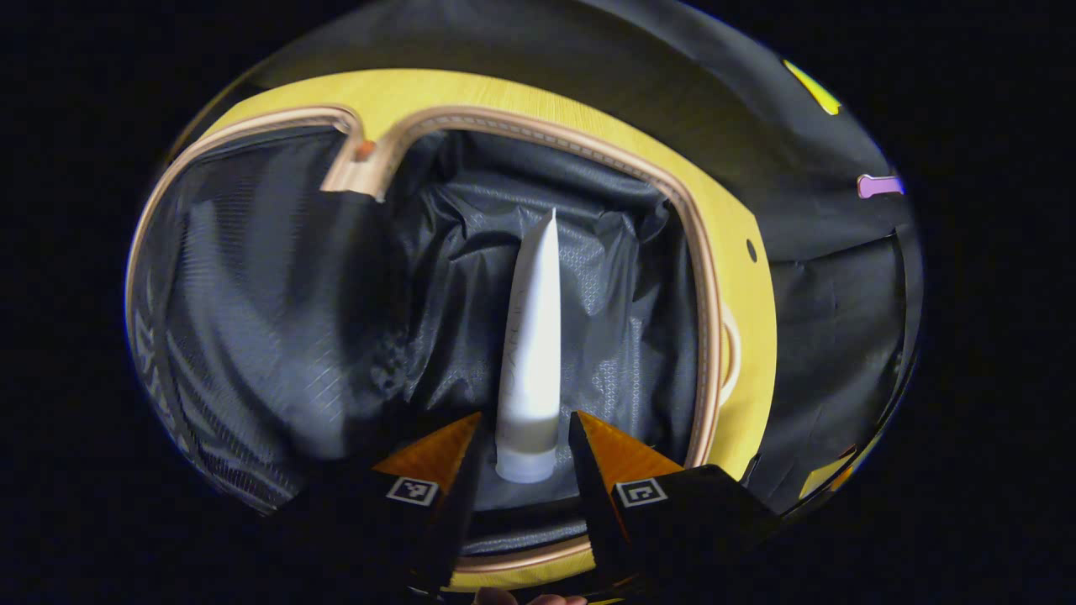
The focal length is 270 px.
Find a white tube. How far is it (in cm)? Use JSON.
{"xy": [528, 410], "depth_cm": 12.1}
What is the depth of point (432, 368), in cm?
14.8
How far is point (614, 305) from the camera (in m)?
0.209
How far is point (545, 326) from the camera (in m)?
0.132
